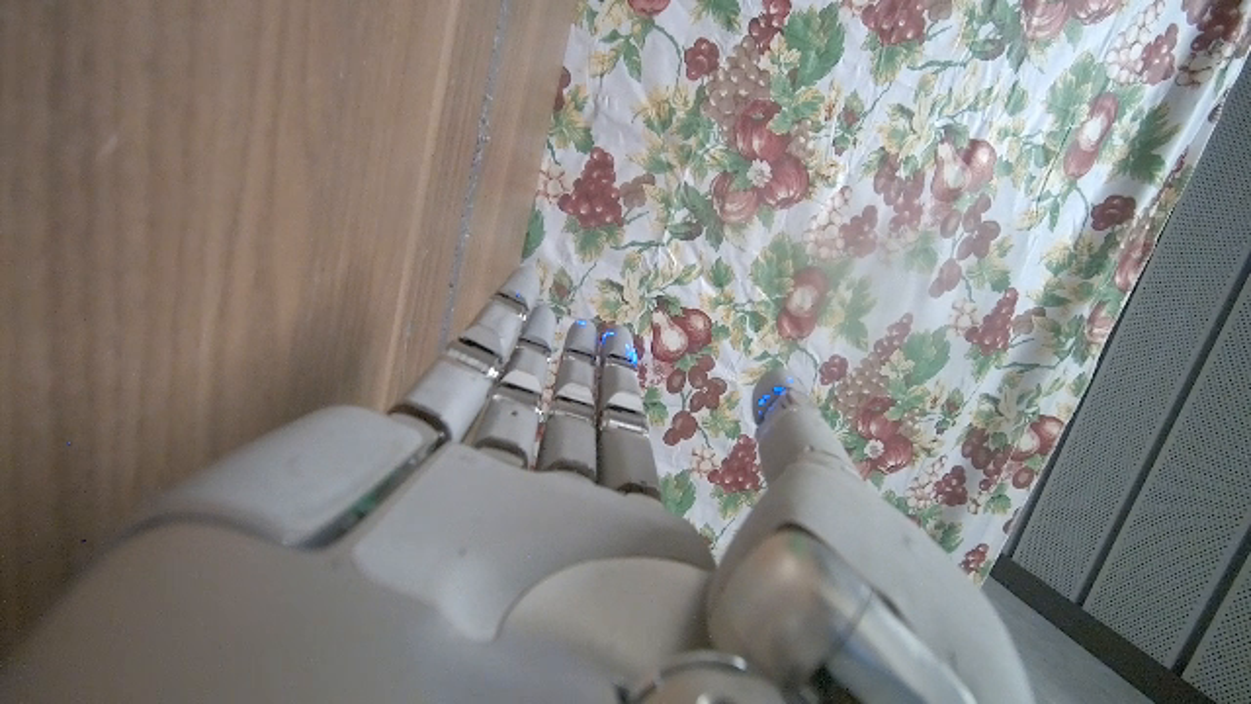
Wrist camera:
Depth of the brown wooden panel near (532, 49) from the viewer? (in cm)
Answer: Around 37.5 cm
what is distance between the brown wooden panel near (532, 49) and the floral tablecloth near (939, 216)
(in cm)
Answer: Around 54.6 cm
